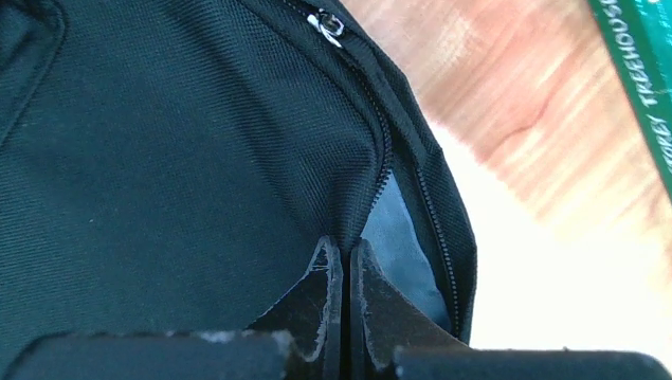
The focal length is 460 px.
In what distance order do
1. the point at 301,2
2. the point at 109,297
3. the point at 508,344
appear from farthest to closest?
the point at 508,344
the point at 109,297
the point at 301,2

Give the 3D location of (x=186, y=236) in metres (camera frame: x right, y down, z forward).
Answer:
(-0.054, 0.017, 0.168)

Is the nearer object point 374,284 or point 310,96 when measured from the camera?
point 374,284

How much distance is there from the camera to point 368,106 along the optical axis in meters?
0.157

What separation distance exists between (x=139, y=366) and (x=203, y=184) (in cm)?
13.8

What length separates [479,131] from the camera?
0.582 feet

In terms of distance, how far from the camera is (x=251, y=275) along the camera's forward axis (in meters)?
0.172

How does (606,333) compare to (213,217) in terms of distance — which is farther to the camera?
(606,333)

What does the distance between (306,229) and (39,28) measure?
0.362ft

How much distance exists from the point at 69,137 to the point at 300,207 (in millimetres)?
82

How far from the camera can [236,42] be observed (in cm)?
15.4

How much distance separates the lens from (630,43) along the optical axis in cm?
16.3

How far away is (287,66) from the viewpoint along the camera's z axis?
15.7cm

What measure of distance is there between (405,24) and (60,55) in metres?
0.119

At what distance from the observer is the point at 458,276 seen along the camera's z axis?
0.550ft

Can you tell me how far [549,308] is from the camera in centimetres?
19.2

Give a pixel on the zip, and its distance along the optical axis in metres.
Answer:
(326, 25), 0.149 metres

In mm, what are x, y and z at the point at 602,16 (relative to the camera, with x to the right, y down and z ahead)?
(100, -65, 168)
